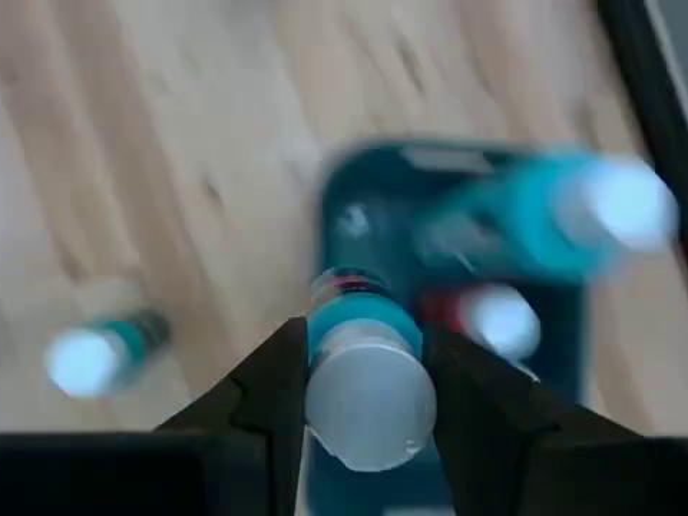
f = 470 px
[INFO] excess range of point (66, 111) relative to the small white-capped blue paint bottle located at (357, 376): 19 centimeters.
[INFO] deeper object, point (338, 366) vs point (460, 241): Point (460, 241).
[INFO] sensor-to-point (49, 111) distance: 28 centimeters.
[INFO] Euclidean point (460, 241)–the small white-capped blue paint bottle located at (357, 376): 16 centimeters.
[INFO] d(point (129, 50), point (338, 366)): 29 centimeters.
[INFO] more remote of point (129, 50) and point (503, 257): Point (129, 50).
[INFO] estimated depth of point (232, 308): 30 centimeters.
